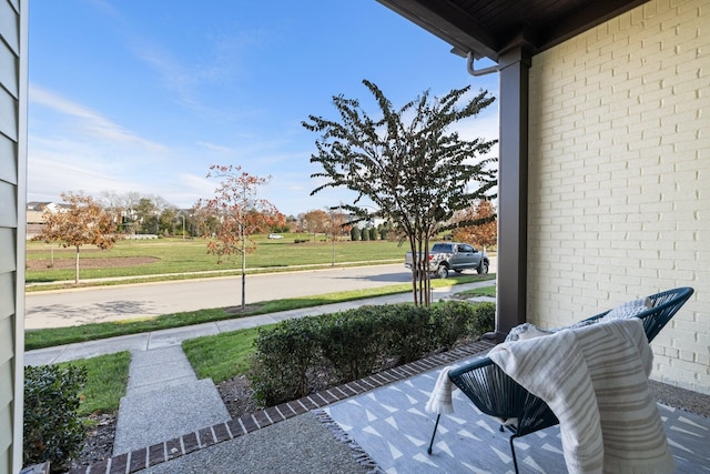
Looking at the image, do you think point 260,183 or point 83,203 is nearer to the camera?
point 260,183

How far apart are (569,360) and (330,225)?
41.7 ft

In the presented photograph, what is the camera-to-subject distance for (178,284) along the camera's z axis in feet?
30.1

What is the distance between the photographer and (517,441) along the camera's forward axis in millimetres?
1685

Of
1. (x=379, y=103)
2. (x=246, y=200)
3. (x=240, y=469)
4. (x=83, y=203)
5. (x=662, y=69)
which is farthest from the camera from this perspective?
(x=83, y=203)

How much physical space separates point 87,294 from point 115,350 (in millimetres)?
5016

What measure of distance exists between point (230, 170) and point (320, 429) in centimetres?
540

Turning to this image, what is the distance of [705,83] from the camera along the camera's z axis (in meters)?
2.22

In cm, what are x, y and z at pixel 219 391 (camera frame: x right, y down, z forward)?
(-119, 135, 281)

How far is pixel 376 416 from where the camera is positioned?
1.95 metres

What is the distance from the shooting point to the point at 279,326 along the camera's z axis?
2.51 metres

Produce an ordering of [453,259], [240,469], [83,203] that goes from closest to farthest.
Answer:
[240,469], [83,203], [453,259]

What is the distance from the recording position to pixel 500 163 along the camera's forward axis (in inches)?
130

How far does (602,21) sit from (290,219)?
12.2 m

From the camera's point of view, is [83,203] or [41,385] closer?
[41,385]

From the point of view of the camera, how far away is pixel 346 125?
402cm

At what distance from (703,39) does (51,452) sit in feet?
15.2

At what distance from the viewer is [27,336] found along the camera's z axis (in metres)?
4.54

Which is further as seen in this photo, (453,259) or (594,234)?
(453,259)

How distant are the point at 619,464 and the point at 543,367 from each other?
507 mm

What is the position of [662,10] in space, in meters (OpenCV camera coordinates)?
(2.29, -1.68, 2.39)

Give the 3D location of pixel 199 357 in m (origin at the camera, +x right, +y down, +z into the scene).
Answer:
(-1.76, 1.36, 3.63)

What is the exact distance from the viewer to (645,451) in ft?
3.65
